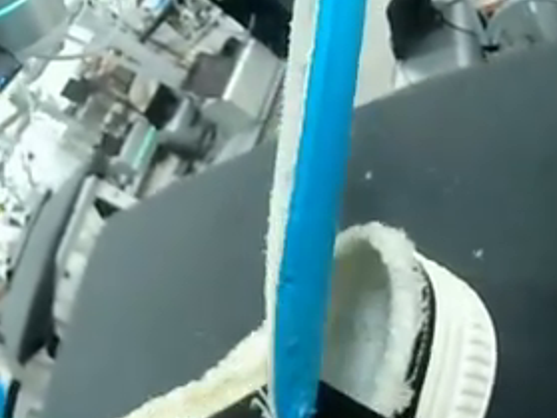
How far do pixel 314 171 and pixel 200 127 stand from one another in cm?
234.4

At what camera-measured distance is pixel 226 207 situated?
35.2cm

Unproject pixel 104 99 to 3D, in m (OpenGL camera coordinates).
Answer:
(-1.518, 0.974, -3.398)

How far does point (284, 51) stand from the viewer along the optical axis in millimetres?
2144

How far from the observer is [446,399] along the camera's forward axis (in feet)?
0.329

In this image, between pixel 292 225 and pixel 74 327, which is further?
pixel 74 327

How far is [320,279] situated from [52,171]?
15.084 ft

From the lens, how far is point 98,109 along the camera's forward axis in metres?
3.440

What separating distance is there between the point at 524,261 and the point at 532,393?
52 mm

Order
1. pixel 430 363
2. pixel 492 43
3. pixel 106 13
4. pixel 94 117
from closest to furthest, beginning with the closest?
1. pixel 430 363
2. pixel 492 43
3. pixel 106 13
4. pixel 94 117

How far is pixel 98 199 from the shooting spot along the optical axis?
1.265 meters

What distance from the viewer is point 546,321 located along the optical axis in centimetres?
12.7

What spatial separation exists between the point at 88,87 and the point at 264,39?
195.0 centimetres

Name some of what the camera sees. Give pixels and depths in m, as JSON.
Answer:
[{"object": "shoe", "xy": [414, 333], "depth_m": 0.109}, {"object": "insole", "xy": [314, 145], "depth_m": 0.079}]

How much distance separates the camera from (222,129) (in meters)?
2.091

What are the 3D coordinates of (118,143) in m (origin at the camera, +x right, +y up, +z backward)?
(-1.299, 0.547, -3.247)

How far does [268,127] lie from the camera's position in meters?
1.986

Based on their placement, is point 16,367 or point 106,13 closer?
point 16,367
